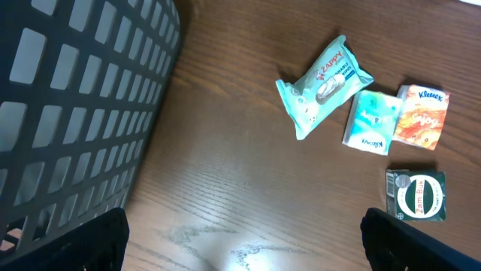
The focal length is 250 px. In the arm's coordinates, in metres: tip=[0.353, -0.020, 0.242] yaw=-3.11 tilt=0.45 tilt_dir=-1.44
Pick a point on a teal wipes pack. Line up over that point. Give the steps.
Teal wipes pack: at (334, 79)
Going straight down, the gripper lands at: (250, 158)
Offset right in the image ≈ 0.102 m
Offset up in the image ≈ 0.102 m
Image right, in the arm's axes = (cos(yaw), sin(yaw)) = (cos(-3.11), sin(-3.11)) = (-1.000, -0.032)
Image up, in the arm's axes = (-sin(yaw), cos(yaw)) = (0.032, -1.000)
Move = offset right · image right + offset up · image up = 0.102 · (-1.000, -0.032) + 0.102 · (0.032, -1.000) = (-0.099, -0.105) m
Target = tip + move = (0.353, -0.020) + (-0.099, -0.105) = (0.254, -0.125) m
Distance to move = √((-0.099)² + (-0.105)²) = 0.144 m
Lined up already (within 0.02 m)? 0.144 ≥ 0.02, so no
